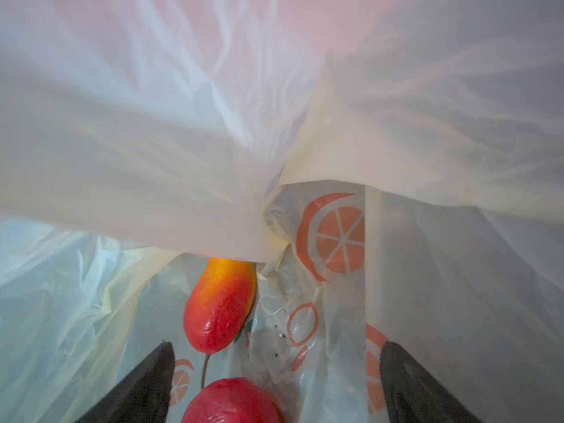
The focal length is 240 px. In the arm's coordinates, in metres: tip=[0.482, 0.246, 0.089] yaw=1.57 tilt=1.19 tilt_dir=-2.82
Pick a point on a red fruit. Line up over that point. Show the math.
Red fruit: pixel (231, 401)
Going straight down, the gripper lands at: (352, 366)
Gap right in the image ≈ -0.071 m
Gap up in the image ≈ -0.017 m
Image right, in the arm's axes = (cos(yaw), sin(yaw)) = (cos(1.57), sin(1.57)) = (0.001, 1.000)
Image up, in the arm's axes = (-sin(yaw), cos(yaw)) = (-1.000, 0.001)
Move = gap right × image right + gap up × image up = -0.071 × (0.001, 1.000) + (-0.017) × (-1.000, 0.001) = (0.017, -0.071) m
Goal = tip + move = (0.482, 0.246) + (0.017, -0.071) = (0.499, 0.175) m
Length of the move = √(0.017² + (-0.071)²) = 0.073 m
Already lined up (within 0.02 m)? 0.073 ≥ 0.02, so no
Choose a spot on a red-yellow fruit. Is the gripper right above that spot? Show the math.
Red-yellow fruit: pixel (219, 303)
Going straight down, the gripper lands at: (352, 366)
Gap right in the image ≈ -0.089 m
Gap up in the image ≈ 0.042 m
Image right, in the arm's axes = (cos(yaw), sin(yaw)) = (cos(1.57), sin(1.57)) = (0.001, 1.000)
Image up, in the arm's axes = (-sin(yaw), cos(yaw)) = (-1.000, 0.001)
Move = gap right × image right + gap up × image up = -0.089 × (0.001, 1.000) + 0.042 × (-1.000, 0.001) = (-0.042, -0.089) m
Goal = tip + move = (0.482, 0.246) + (-0.042, -0.089) = (0.440, 0.157) m
Length of the move = √((-0.042)² + (-0.089)²) = 0.098 m
Lined up (within 0.02 m)? 0.098 ≥ 0.02, so no
